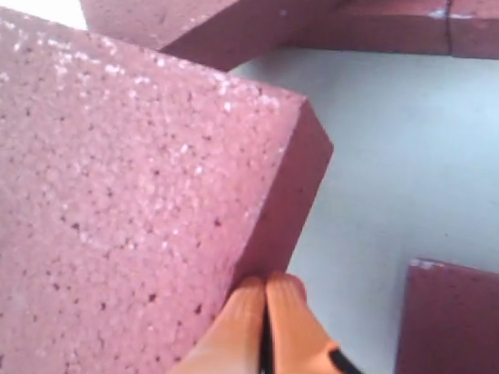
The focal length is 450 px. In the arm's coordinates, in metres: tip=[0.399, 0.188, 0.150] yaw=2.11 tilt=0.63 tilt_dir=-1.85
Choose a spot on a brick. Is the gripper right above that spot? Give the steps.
Brick: pixel (479, 357)
Spot straight below the gripper: (385, 267)
Gap right in the picture ≈ 0.050 m
Gap up in the picture ≈ -0.033 m
Picture right, in the arm's axes = (cos(yaw), sin(yaw)) = (cos(2.11), sin(2.11)) = (-0.513, 0.858)
Picture up, in the arm's axes = (-sin(yaw), cos(yaw)) = (-0.858, -0.513)
Move = gap right × picture right + gap up × picture up = 0.050 × (-0.513, 0.858) + (-0.033) × (-0.858, -0.513) = (0.003, 0.060) m
Target = tip + move = (0.399, 0.188) + (0.003, 0.060) = (0.402, 0.248) m
Distance to move = √(0.003² + 0.060²) = 0.060 m
Lined up (within 0.02 m)? 0.060 ≥ 0.02, so no
